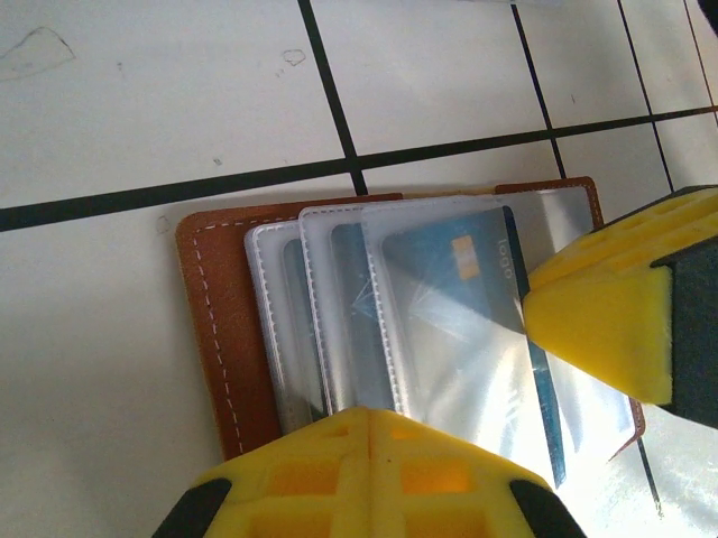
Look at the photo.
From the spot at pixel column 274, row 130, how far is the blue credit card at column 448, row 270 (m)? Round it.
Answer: Straight line: 0.06 m.
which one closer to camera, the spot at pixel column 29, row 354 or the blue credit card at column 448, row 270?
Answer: The spot at pixel column 29, row 354 is closer.
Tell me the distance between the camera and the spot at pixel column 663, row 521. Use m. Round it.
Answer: 0.18 m, roughly.
